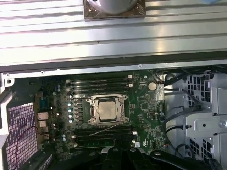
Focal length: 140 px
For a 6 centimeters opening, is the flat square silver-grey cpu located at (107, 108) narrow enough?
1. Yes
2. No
1
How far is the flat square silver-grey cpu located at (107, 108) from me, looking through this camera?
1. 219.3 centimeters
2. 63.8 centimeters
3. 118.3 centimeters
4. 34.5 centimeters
4
